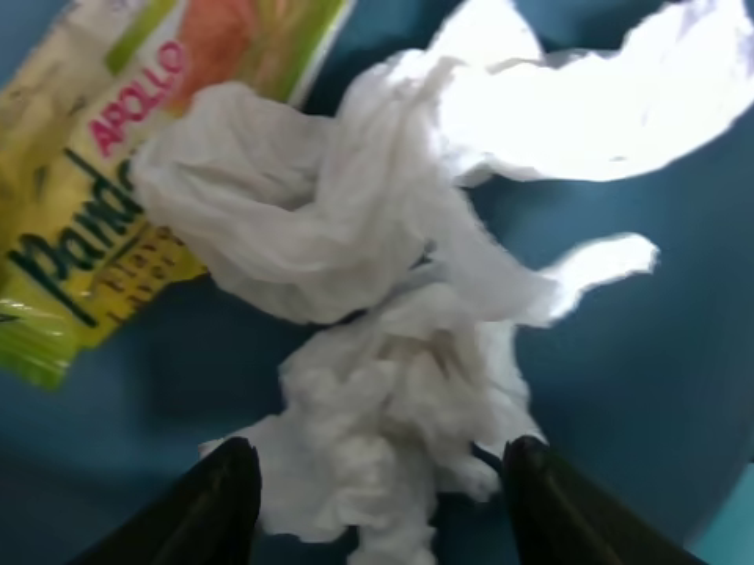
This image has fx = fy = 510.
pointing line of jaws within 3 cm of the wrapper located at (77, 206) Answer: No.
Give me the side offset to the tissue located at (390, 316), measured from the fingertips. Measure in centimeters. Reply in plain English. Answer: Lining my fingers up with the tissue located at (390, 316) takes a sideways move of 0.3 cm right.
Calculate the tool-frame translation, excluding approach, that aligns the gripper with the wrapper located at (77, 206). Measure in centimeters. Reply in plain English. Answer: The alignment correction needed for the wrapper located at (77, 206) in the gripper's own frame is 6.4 cm left and 3.9 cm up.
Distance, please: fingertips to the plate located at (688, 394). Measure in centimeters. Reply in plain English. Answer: Distance from the claw tips to the plate located at (688, 394) is estimated at 6.2 cm.
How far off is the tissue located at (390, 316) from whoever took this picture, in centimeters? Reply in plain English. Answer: Measured from the camera, the tissue located at (390, 316) is 10.6 cm away.
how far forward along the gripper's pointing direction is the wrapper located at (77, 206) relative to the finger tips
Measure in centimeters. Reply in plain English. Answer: The gripper's remaining advance to be level with the wrapper located at (77, 206) is 3.4 cm.
